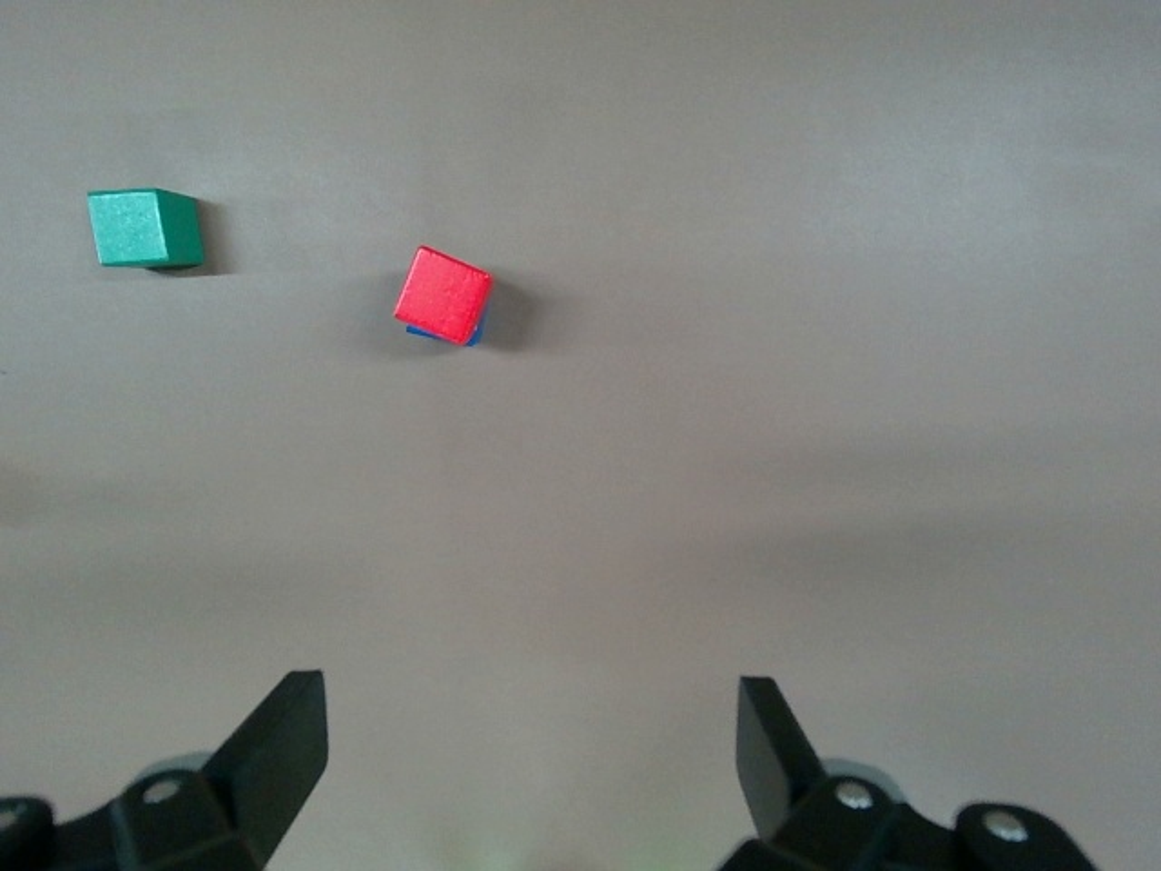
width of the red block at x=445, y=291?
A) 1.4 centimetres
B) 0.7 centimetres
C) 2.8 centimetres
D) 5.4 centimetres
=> D
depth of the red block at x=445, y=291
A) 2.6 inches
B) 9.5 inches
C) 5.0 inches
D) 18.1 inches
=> D
